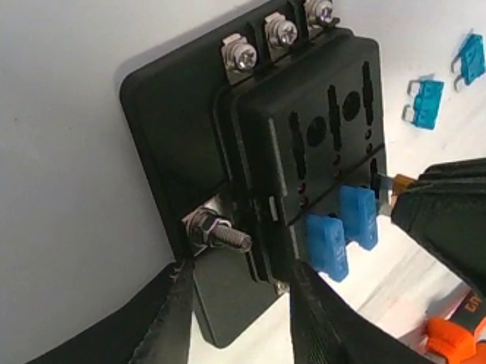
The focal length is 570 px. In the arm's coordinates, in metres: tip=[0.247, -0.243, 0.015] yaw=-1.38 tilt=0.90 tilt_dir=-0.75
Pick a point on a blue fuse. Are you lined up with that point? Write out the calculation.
Blue fuse: at (325, 230)
Going straight down, the gripper lands at: (215, 268)
Gap right in the picture ≈ 0.018 m
Gap up in the picture ≈ 0.013 m
Picture right, in the arm's axes = (cos(yaw), sin(yaw)) = (cos(-1.38), sin(-1.38)) = (0.190, -0.982)
Picture up, in the arm's axes = (-sin(yaw), cos(yaw)) = (0.982, 0.190)
Move = gap right · picture right + gap up · picture up = 0.018 · (0.190, -0.982) + 0.013 · (0.982, 0.190) = (0.016, -0.015) m
New position = tip + move = (0.247, -0.243) + (0.016, -0.015) = (0.263, -0.258) m
Distance to move = √(0.016² + (-0.015)²) = 0.022 m
Lined up (within 0.02 m)? 0.022 ≥ 0.02, so no
